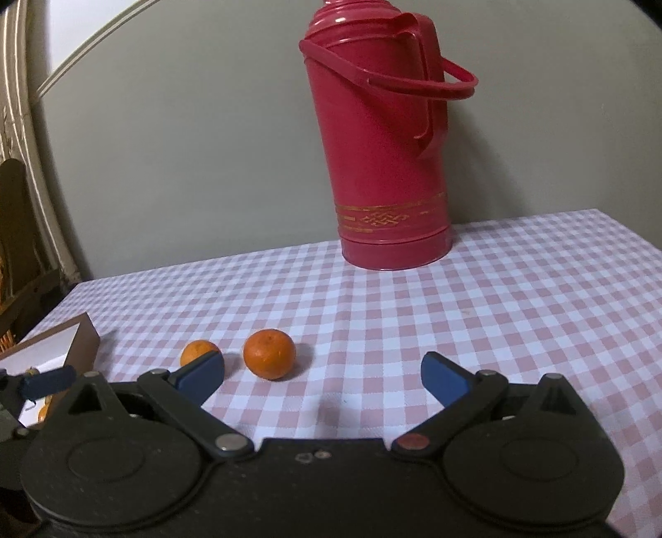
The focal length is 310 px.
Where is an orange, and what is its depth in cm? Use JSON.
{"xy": [269, 351], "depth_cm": 22.7}
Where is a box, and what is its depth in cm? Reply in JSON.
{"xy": [79, 346], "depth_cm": 27.5}
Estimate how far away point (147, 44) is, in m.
0.38
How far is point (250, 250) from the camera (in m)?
0.55
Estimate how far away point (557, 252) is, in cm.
30.7
